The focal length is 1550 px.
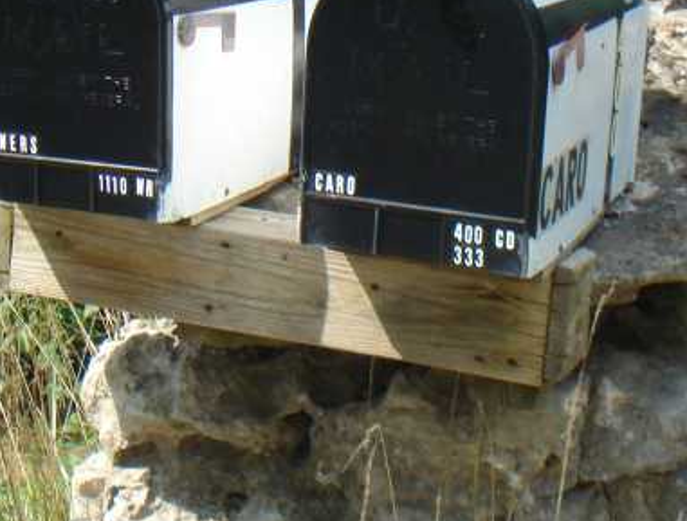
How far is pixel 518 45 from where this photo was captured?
95.6 inches

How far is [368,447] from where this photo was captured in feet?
9.79

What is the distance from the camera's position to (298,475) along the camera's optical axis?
3146 millimetres

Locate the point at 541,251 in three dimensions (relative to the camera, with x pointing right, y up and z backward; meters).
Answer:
(0.33, 0.01, -2.54)

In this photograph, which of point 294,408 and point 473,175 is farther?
point 294,408

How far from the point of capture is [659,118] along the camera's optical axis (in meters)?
3.48

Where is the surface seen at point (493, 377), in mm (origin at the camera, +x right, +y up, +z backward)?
(266, -209, -2754)

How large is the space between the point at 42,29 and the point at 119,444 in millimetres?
946

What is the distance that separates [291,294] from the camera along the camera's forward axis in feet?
9.19

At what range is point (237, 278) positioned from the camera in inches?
112

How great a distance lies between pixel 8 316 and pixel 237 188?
204 centimetres

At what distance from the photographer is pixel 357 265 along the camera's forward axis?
8.95 feet

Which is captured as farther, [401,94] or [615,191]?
[615,191]

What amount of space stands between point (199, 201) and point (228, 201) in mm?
121

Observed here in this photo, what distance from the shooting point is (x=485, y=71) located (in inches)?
96.7

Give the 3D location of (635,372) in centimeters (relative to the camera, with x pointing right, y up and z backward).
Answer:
(58, -22, -306)

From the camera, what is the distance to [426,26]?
248cm

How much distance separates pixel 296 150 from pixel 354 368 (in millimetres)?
464

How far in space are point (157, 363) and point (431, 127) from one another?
95 cm

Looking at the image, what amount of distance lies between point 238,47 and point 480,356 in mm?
743
